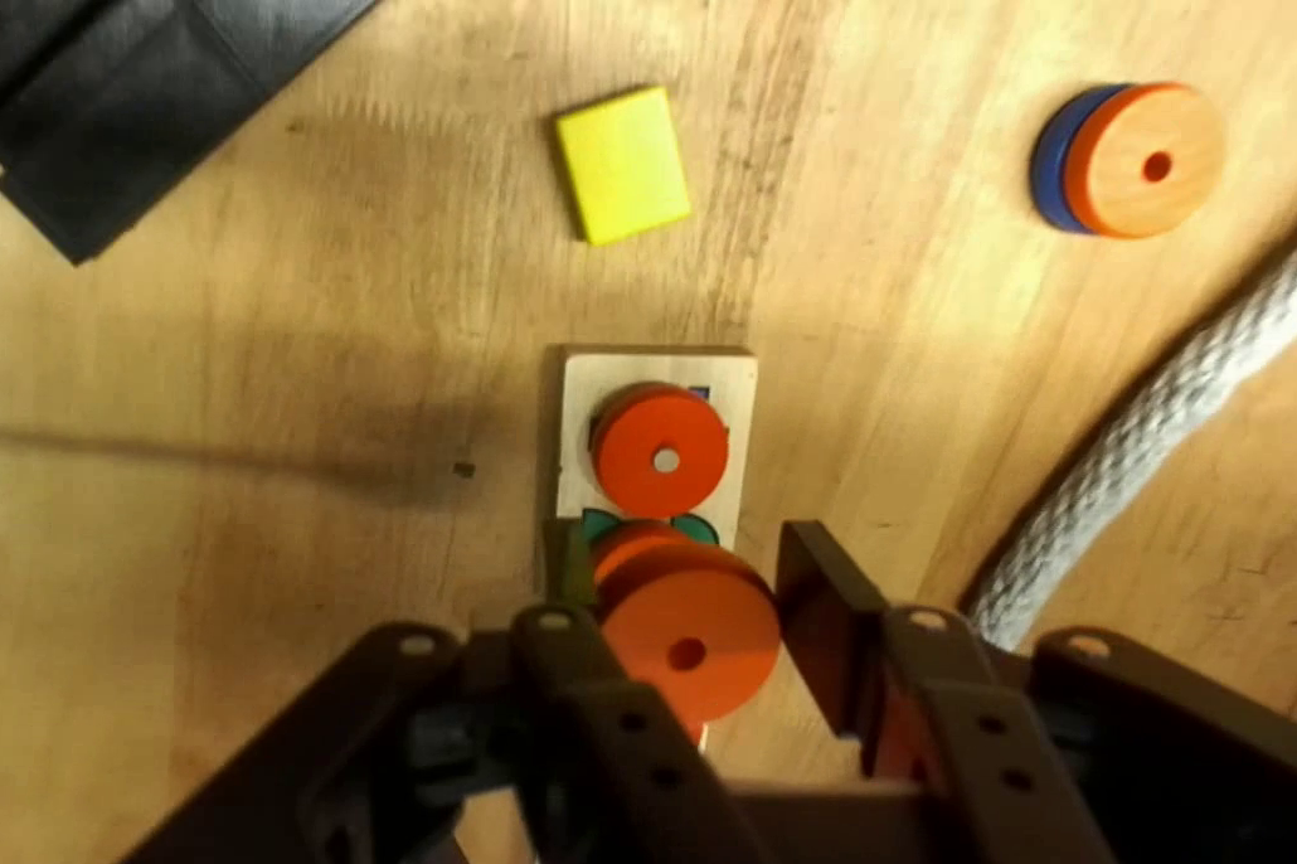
width of the yellow block at column 622, row 164 in scene = 2.9 centimeters.
more remote of the table at column 213, row 704 and the wooden peg board at column 581, row 379 = The table.
distance from the wooden peg board at column 581, row 379 to the yellow block at column 622, row 164 = 5.5 centimeters.
the yellow block at column 622, row 164 observed depth = 22.9 centimeters.
